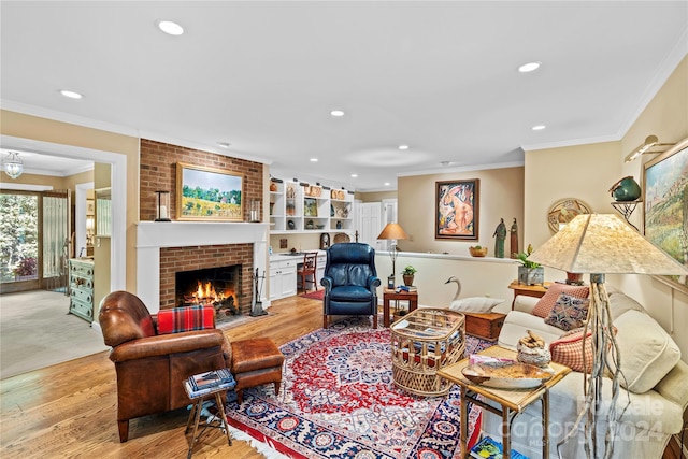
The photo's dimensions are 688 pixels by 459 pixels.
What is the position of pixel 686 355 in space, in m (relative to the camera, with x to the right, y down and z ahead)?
(2.05, 0.75, 1.91)

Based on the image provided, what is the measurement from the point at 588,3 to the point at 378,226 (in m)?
7.85

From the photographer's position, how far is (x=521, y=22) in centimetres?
169

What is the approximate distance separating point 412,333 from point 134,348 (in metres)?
2.04

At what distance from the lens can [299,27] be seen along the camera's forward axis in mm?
1754

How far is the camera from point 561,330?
2.88m

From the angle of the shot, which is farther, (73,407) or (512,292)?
(512,292)

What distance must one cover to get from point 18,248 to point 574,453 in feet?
30.0

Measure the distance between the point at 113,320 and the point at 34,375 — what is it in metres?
1.85

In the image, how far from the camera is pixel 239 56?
81.7 inches

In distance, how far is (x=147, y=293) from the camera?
3.87 meters

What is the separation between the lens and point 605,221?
54.4 inches

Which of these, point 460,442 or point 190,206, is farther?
point 190,206

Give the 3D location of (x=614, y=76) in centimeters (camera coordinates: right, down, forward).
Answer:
(198, -112, 234)

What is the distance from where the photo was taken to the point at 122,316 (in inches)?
83.7

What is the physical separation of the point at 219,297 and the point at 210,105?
3153 millimetres

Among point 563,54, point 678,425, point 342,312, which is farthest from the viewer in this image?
point 342,312

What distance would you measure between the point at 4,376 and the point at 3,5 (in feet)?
10.4

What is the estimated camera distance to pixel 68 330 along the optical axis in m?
4.18

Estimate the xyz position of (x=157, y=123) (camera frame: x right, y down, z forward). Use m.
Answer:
(-2.04, -1.17, 3.49)

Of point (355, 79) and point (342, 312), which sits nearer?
point (355, 79)

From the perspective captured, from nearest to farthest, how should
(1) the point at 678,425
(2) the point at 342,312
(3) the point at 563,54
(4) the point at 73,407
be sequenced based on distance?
(1) the point at 678,425, (3) the point at 563,54, (4) the point at 73,407, (2) the point at 342,312

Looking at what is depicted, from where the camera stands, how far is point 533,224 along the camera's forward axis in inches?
165
